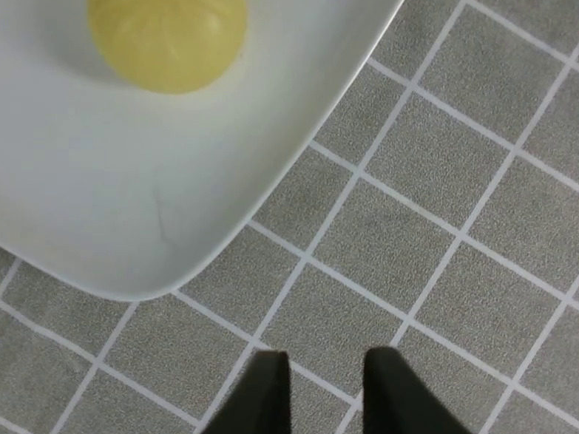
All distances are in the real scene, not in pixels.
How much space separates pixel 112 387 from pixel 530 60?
21.5cm

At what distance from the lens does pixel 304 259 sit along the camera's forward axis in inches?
10.70

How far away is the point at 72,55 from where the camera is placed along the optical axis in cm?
27.0

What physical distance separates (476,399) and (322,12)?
0.547 feet

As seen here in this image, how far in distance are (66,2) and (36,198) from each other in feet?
0.259

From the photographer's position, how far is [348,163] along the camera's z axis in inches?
10.69

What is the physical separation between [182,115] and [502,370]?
0.537 ft

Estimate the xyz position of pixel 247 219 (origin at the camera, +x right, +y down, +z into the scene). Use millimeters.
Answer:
(-16, 1, 258)

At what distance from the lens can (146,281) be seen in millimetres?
262

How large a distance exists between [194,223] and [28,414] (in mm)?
104

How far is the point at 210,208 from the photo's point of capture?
0.871ft

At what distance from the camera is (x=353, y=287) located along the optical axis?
271 millimetres

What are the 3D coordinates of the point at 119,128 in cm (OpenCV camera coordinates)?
(-6.8, -3.5, 26.8)

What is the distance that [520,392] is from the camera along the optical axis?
0.268m

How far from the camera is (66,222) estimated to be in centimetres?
26.8

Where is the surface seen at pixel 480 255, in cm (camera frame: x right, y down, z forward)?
(7.7, 1.6, 27.0)

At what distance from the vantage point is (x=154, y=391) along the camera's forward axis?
273 mm
